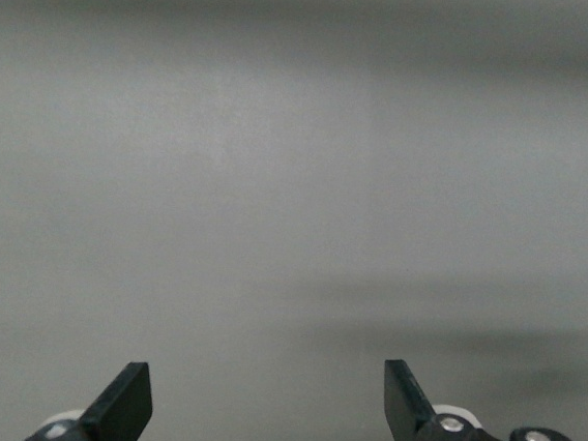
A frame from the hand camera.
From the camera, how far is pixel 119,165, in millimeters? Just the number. 563
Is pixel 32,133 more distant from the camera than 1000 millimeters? No
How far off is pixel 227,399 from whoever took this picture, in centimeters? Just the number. 59.4
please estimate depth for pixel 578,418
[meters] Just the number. 0.592
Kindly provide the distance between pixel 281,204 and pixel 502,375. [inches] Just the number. 16.4
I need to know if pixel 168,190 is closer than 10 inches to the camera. No
